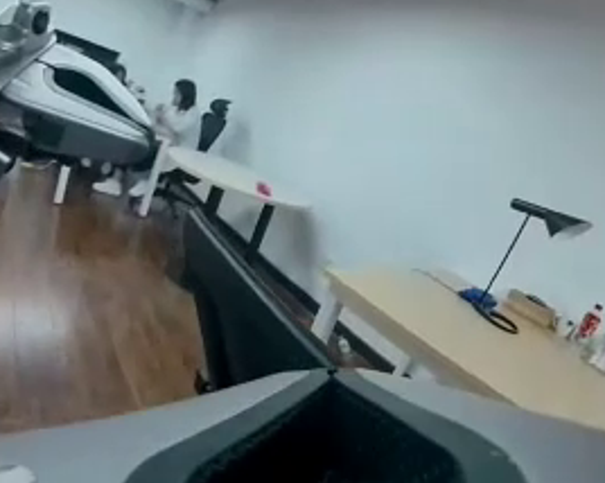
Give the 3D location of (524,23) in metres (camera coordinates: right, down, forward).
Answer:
(1.228, -1.199, 1.427)

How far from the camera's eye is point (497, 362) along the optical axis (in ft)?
2.705

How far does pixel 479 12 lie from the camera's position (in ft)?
5.278

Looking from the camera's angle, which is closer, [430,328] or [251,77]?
[430,328]

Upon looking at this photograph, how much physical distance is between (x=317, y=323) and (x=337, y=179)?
145.6 cm

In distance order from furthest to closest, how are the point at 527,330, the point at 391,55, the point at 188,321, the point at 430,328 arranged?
1. the point at 391,55
2. the point at 188,321
3. the point at 527,330
4. the point at 430,328

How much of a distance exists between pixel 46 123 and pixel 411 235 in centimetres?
194.7

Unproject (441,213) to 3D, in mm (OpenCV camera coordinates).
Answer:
(784, -152, 1820)

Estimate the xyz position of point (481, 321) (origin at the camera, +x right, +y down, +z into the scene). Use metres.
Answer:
(0.633, 0.298, 1.113)

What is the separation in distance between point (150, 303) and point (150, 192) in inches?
52.13

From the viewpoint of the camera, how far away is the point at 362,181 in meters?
2.220

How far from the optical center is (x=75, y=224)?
2191 mm

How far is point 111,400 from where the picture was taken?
3.749 ft

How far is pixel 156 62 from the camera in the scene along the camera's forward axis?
4.629 metres

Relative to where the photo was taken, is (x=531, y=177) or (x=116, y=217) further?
(x=116, y=217)

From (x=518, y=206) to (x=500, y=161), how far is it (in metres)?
0.552

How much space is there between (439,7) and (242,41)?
237.1cm

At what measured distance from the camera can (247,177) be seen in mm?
2103

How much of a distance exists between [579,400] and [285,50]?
10.589ft

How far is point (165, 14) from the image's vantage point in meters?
4.340

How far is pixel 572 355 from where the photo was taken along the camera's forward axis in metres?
1.076

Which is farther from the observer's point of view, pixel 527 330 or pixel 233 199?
pixel 233 199

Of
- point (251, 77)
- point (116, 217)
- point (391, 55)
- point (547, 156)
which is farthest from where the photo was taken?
point (251, 77)
